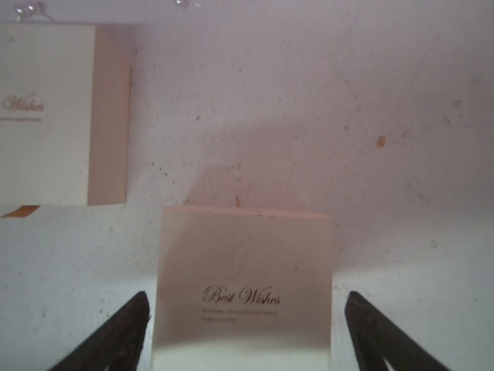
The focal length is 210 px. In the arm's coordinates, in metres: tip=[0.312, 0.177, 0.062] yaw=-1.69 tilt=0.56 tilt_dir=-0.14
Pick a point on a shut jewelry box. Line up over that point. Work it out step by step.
Shut jewelry box: pixel (244, 280)
Going straight down, the gripper lands at: (248, 292)
Error right in the image ≈ -0.002 m
Error up in the image ≈ 0.006 m
Image right, in the arm's axes = (cos(yaw), sin(yaw)) = (cos(-1.69), sin(-1.69)) = (-0.119, -0.993)
Image up, in the arm's axes = (-sin(yaw), cos(yaw)) = (0.993, -0.119)
Move = error right × image right + error up × image up = -0.002 × (-0.119, -0.993) + 0.006 × (0.993, -0.119) = (0.006, 0.001) m
Goal = tip + move = (0.312, 0.177) + (0.006, 0.001) = (0.318, 0.178) m
Length of the move = √(0.006² + 0.001²) = 0.006 m
Lined up before the move (within 0.02 m)? 0.006 < 0.02, so yes
